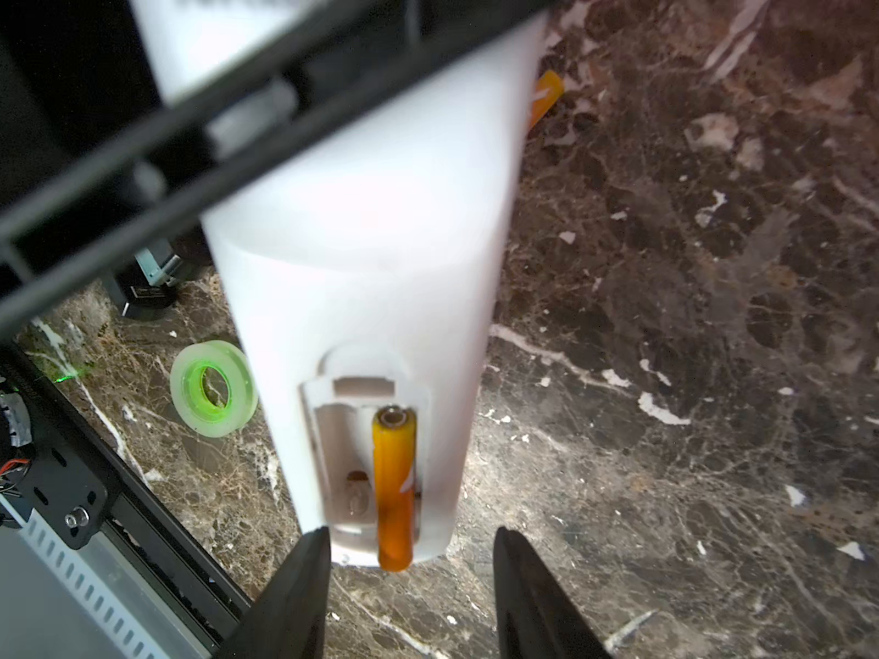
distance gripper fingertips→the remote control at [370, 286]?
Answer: 6.9 cm
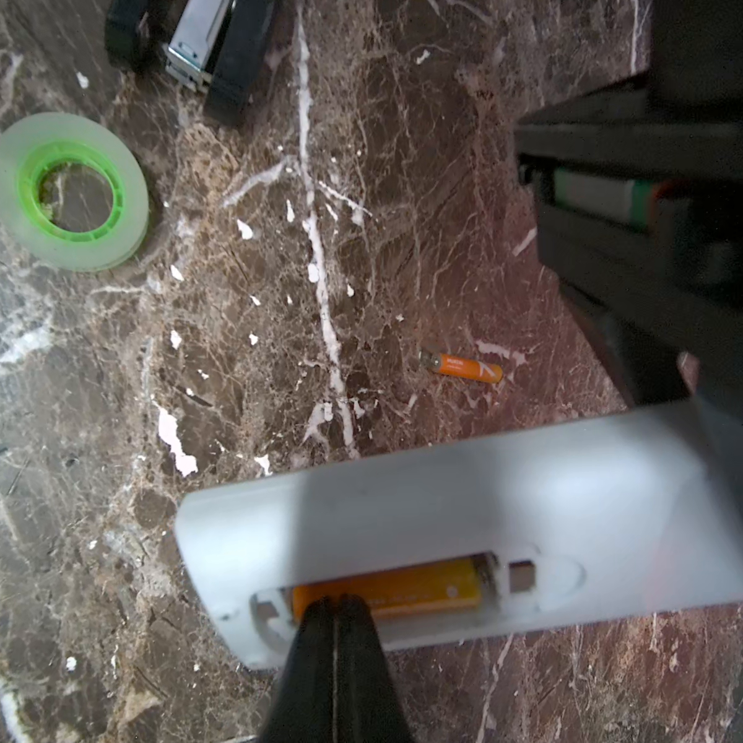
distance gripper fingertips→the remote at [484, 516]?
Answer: 4.3 cm
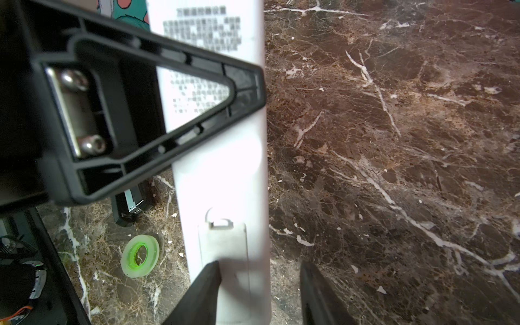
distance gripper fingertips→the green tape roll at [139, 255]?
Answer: 24.9 cm
